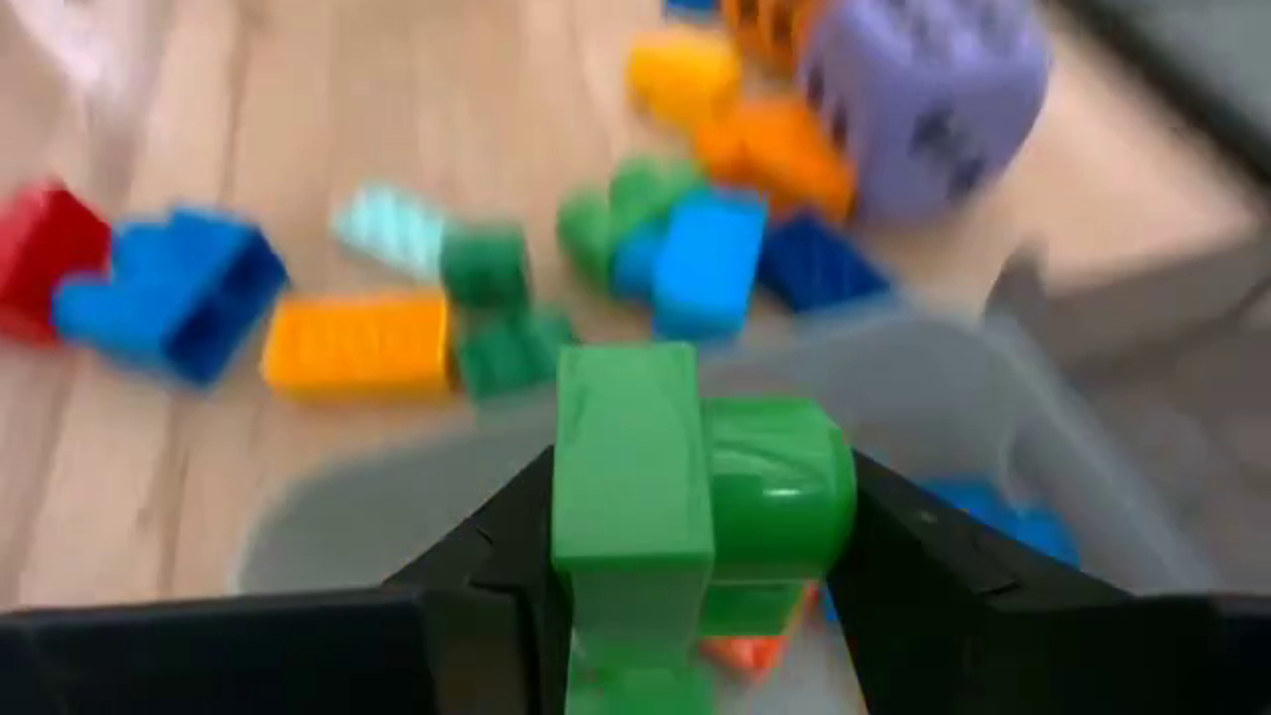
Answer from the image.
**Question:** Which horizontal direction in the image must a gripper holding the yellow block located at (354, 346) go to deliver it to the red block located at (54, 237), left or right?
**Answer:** Left

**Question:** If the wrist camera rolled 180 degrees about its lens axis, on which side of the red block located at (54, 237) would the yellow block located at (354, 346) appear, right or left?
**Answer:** Left

